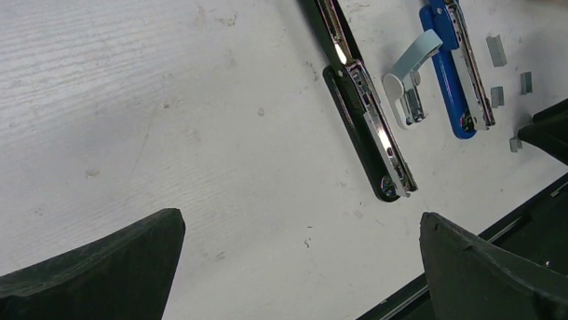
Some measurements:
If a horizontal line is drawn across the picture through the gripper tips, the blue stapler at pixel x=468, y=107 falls above it.
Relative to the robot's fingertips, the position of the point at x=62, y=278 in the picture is lower.
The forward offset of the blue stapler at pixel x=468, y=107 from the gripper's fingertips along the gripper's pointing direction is 0.252 metres.
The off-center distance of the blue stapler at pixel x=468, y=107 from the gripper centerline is 0.170 metres right.
